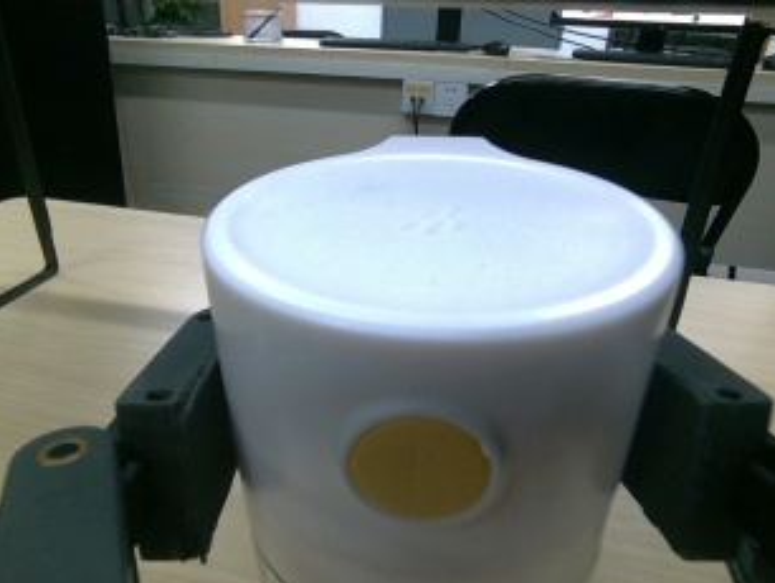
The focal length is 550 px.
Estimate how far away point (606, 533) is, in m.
0.238
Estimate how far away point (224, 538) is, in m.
0.232
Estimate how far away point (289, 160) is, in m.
1.607
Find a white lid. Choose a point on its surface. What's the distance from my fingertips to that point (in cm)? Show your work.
Where the fingertips would meet: at (411, 334), depth ≈ 11.2 cm
White lid: at (436, 244), depth ≈ 6.7 cm
Forward = object depth − fingertip depth = 6.7 − 11.2 = -4.5 cm
Right of the fingertips ≈ -0.1 cm
Down from the fingertips ≈ -1.3 cm
Distance = √(forward² + right² + down²) = √((-4.5)² + (-0.1)² + (-1.3)²) = 4.7 cm
